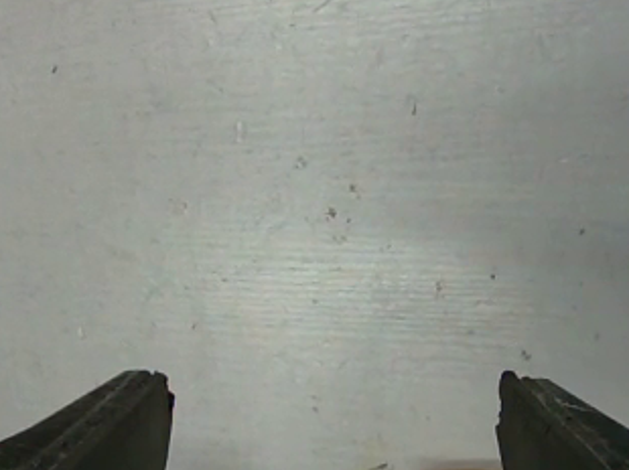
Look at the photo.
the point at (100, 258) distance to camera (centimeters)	27.1
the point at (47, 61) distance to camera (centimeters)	26.0
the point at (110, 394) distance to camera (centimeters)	13.2
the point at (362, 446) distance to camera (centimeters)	25.9
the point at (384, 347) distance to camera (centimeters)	24.8
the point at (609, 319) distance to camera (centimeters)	22.6
